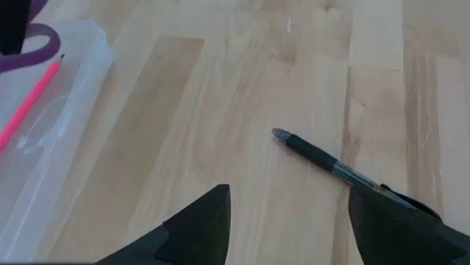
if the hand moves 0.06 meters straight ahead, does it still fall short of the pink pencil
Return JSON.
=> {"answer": true}
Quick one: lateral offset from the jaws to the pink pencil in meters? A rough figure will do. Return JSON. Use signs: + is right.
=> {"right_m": -0.22}
